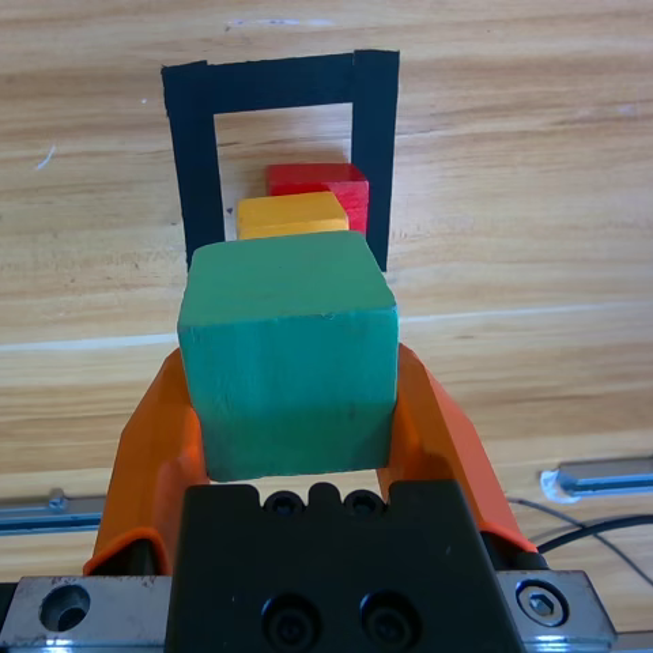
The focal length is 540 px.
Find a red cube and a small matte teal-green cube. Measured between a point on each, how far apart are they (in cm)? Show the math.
Red cube: at (290, 177), depth ≈ 22.6 cm
Small matte teal-green cube: at (287, 327), depth ≈ 10.3 cm
Difference across the image ≈ 6.5 cm
Depth difference = 22.6 - 10.3 = 12.3 cm
Total distance = √(difference across the image² + depth difference²) = √(6.5² + 12.3²) = 13.9 cm
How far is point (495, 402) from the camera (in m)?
0.318
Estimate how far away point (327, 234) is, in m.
0.131
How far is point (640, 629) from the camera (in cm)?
43.1
